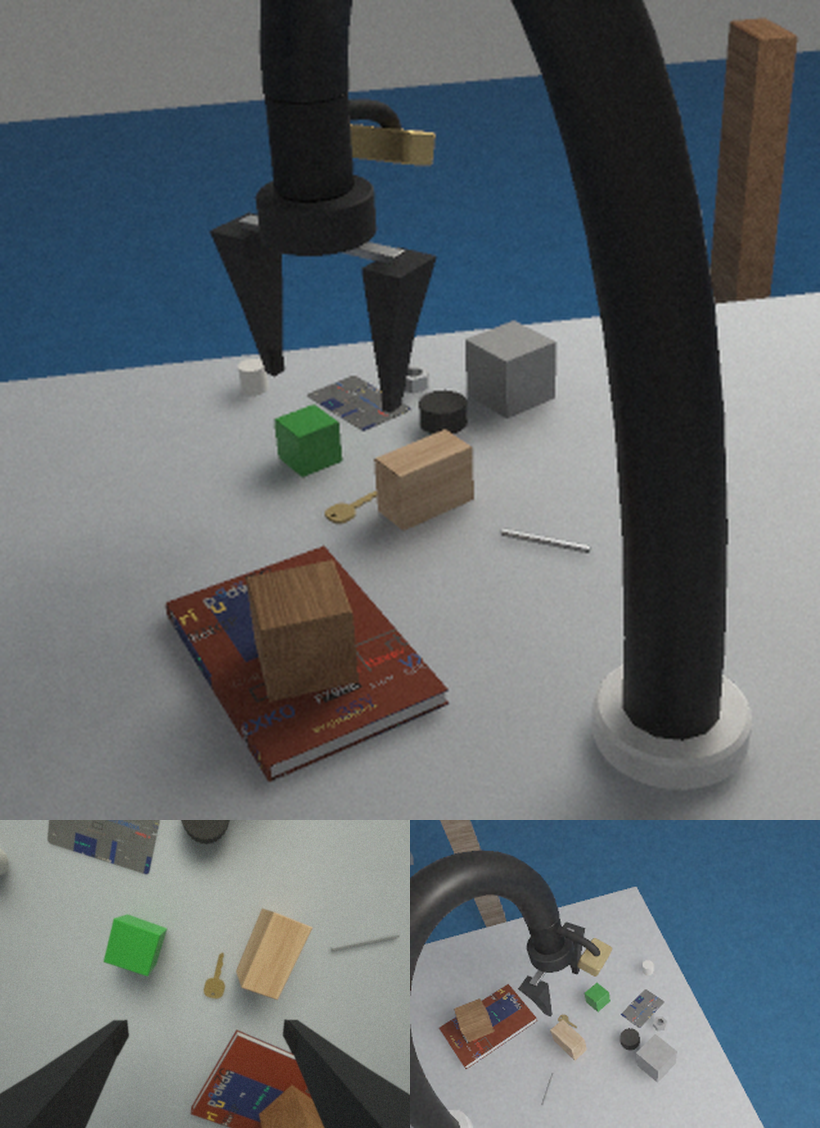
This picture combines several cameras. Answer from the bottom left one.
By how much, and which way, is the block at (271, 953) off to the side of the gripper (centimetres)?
5.2 centimetres to the right

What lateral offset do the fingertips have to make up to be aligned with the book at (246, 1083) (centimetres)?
4.4 centimetres to the right

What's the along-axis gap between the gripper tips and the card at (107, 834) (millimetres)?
around 99 millimetres

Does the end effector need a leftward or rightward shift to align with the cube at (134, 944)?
left

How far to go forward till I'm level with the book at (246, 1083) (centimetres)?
around 8.9 centimetres

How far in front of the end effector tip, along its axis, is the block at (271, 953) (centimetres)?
around 5.2 centimetres

